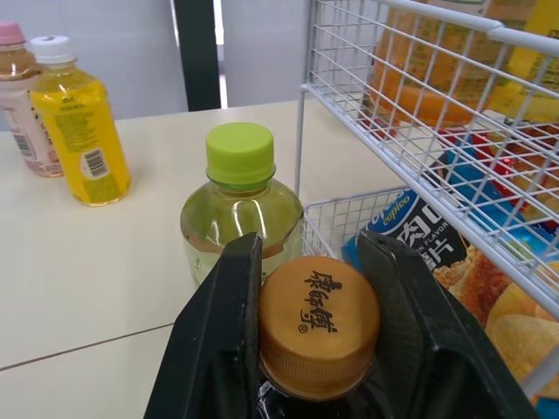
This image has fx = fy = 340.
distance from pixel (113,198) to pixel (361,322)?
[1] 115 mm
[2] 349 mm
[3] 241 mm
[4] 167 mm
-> 2
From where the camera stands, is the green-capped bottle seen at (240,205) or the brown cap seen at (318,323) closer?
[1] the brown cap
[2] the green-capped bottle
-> 1
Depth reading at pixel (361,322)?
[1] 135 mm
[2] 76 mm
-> 2
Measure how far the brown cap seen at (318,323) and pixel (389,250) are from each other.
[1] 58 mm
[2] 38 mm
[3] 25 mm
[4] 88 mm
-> 3
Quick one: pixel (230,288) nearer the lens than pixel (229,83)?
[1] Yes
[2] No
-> 1
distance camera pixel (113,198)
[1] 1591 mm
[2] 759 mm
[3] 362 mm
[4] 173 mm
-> 3
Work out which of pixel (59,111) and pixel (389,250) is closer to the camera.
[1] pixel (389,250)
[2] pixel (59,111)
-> 1
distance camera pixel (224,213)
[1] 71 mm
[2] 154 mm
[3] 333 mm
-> 2
